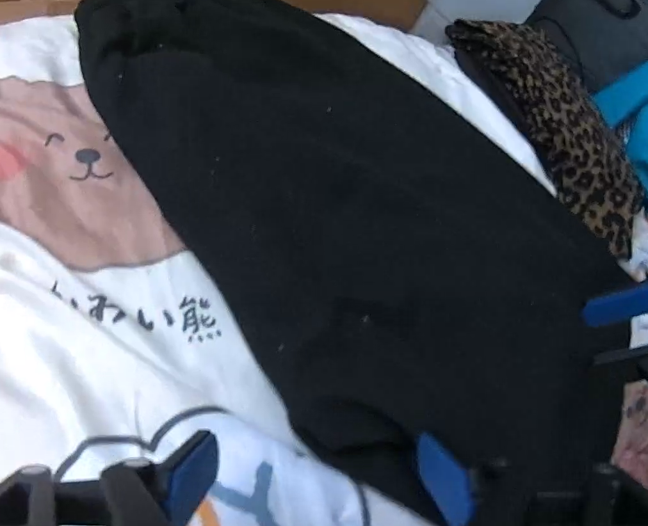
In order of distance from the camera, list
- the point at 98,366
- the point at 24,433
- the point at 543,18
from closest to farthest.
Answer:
the point at 24,433 < the point at 98,366 < the point at 543,18

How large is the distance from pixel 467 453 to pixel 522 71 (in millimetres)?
438

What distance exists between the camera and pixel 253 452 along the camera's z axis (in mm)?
200

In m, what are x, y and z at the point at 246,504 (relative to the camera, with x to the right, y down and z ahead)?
(-0.034, 0.104, 0.184)

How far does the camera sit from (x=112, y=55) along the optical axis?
0.933 ft

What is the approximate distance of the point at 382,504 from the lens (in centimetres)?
20.8

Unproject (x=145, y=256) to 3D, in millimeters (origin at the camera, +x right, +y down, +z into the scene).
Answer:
(-96, -5, 241)

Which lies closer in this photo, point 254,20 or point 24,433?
point 24,433

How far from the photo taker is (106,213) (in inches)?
9.80

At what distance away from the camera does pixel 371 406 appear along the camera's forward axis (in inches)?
9.07

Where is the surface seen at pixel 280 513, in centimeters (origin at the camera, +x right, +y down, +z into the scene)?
(-1.9, 11.1, 18.7)

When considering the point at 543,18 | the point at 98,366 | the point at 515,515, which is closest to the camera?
the point at 515,515

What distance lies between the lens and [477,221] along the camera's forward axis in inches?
14.16

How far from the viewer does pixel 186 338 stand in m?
0.223

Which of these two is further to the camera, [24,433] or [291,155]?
[291,155]

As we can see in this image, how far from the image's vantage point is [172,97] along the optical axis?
290mm

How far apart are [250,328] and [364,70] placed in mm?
299

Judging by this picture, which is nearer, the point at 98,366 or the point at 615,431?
the point at 98,366

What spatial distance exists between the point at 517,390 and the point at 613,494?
225 mm

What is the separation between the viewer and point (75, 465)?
0.538ft

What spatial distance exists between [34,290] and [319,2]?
0.498m

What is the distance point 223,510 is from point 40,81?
31.8 cm

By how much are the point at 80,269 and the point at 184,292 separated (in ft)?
0.189
